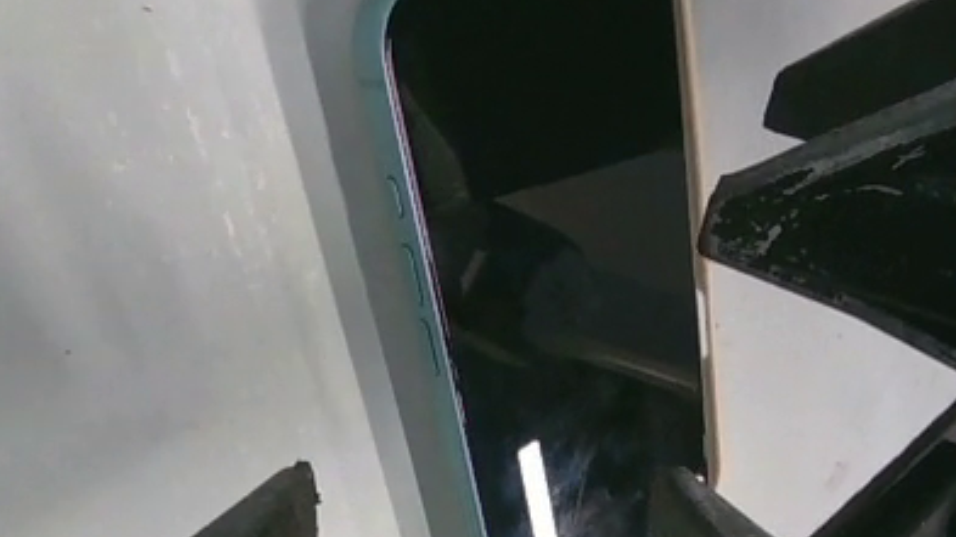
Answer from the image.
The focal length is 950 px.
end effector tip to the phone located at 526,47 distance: 3.2 inches
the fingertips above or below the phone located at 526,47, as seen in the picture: below
